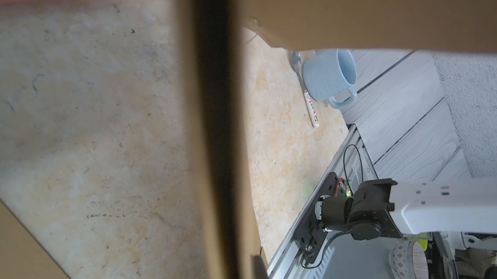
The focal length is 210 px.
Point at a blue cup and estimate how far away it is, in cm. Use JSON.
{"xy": [330, 70], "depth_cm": 45.8}
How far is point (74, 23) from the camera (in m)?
0.23
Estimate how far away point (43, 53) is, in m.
0.21
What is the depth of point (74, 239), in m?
0.20
